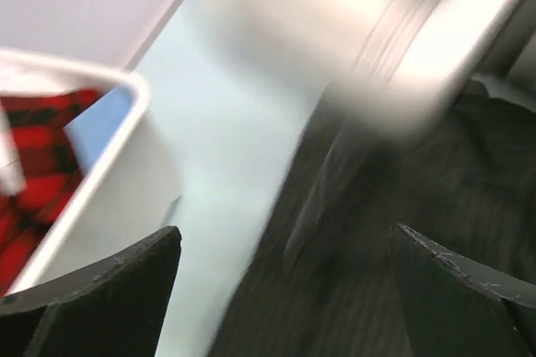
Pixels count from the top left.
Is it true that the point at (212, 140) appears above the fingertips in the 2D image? Yes
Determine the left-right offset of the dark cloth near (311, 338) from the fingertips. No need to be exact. Right: 3 centimeters
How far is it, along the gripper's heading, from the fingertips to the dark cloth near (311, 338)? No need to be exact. 3 centimeters
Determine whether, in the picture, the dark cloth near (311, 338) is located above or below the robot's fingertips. Below
